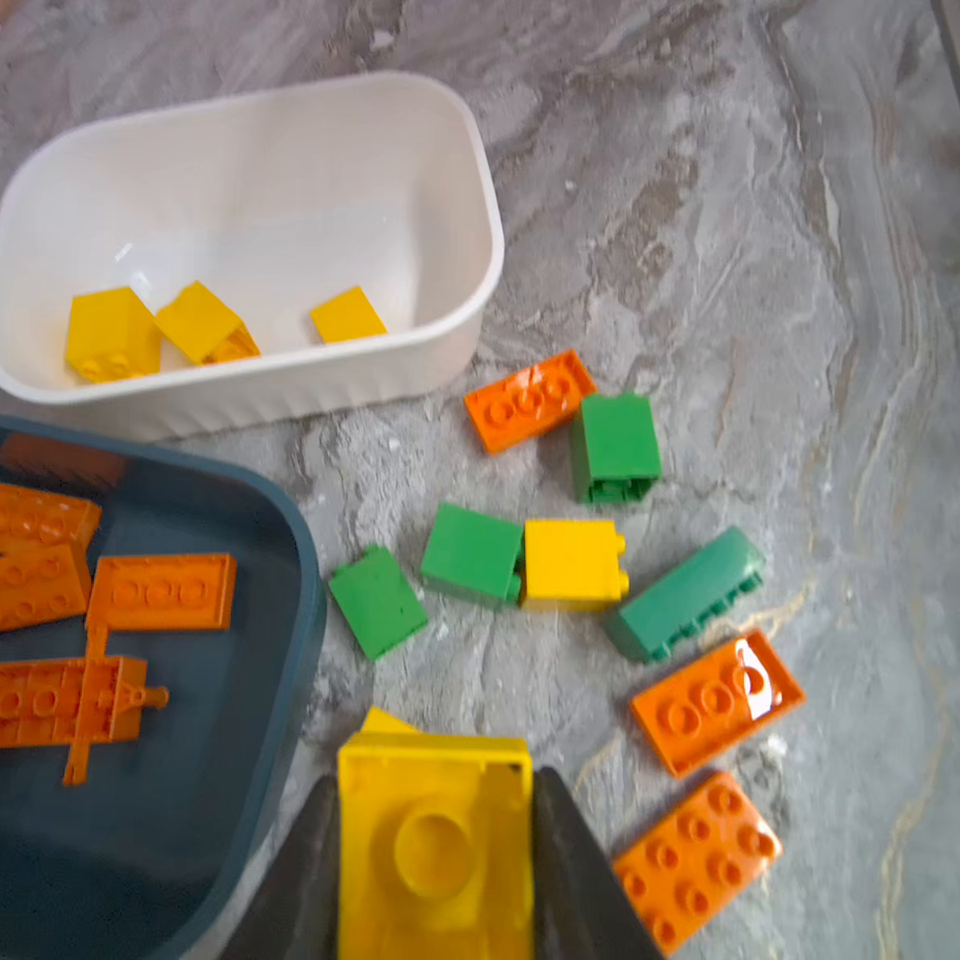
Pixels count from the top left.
If the yellow lego at pixel (574,578) were mistakenly moved to exactly where the small yellow plastic brick at pixel (346,318) is, would it shift to the right or left?
left
Is it false that the dark teal plastic tub at pixel (10,865) sits left of the photo's centre?
no
